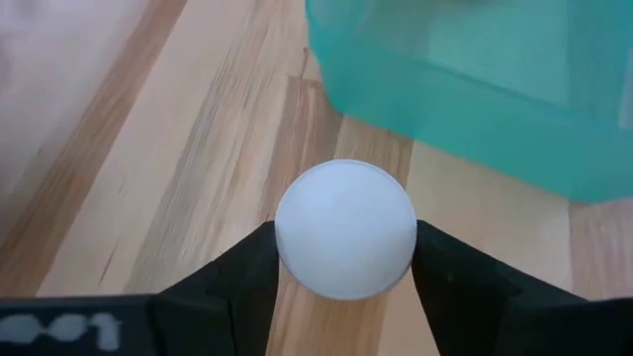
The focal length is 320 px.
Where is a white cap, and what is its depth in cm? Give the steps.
Location: (346, 222)
Opposite edges: (345, 159), (345, 299)
Span in the image = 299 - 159 = 140 px
Physical span: about 4.3 cm
Distance = focal length * physical span / span in the image = 320 * 4.3 / 140 = 9.8 cm
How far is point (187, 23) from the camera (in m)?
0.228
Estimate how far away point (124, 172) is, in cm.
18.8
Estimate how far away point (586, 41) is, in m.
0.218
